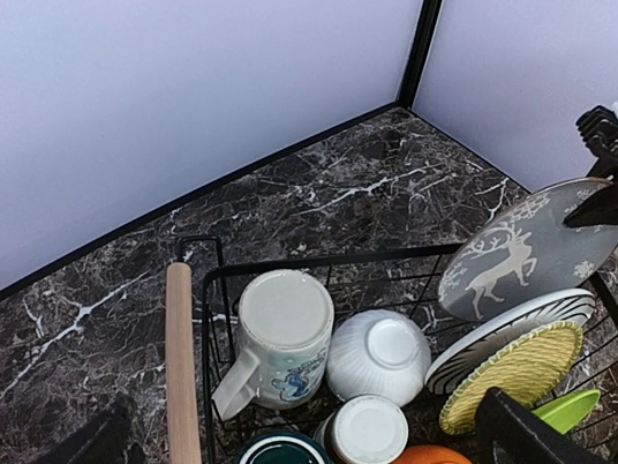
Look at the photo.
Fingertips to the grey snowflake plate at 525,255, what's the distance? Report lengths in metres. Number only.
Answer:
0.325
How far ahead of your fingertips is the white bowl at 378,350, counting only the way the gripper faces? Report lengths in metres. Number only.
Answer:
0.213
What distance along the pointing axis separates the jaws from the woven yellow plate at 537,359? Report lengths in metres. Number only.
Answer:
0.191
aligned with the patterned mug at 286,307 within 0.05m? True or false?
Answer:
false
Lateral offset, tool tip to the woven yellow plate at 537,359? Report lengths in metres. Number only. Positive means right.
Answer:
0.245
How far should the hand move laterally to line up with the white bowl at 378,350? Report lengths in metres. Number only. Use signs: + is right.
Answer:
0.071
Tell me the along-axis distance from the gripper's tips to the patterned mug at 286,307. Report lengths in metres. Number only.
Answer:
0.182
